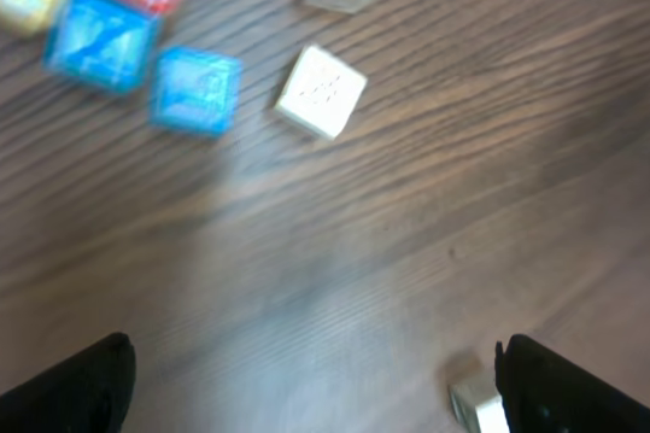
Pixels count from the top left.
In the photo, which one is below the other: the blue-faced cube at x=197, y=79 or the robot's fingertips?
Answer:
The robot's fingertips appear below the blue-faced cube at x=197, y=79 in the photo.
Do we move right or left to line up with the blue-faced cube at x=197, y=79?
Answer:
Left, I think.
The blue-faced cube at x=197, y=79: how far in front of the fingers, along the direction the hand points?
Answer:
Close to 93 millimeters.
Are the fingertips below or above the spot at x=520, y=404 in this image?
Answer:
The fingertips appear above the spot at x=520, y=404 in the image.
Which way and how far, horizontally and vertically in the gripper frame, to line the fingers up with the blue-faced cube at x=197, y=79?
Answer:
Go 45 millimeters left and 53 millimeters up.
